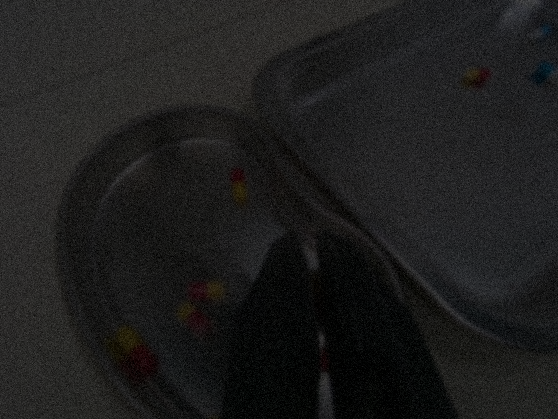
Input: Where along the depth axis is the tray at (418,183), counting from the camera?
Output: 19.5 centimetres
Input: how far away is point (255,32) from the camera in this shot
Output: 26.8 centimetres
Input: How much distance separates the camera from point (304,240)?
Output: 17.2 centimetres
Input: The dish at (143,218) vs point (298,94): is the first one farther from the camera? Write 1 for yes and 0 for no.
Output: 0
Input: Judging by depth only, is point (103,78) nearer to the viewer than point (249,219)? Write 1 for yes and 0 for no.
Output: 0
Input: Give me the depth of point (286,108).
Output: 21.5 centimetres
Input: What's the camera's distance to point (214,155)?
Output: 19.5 centimetres
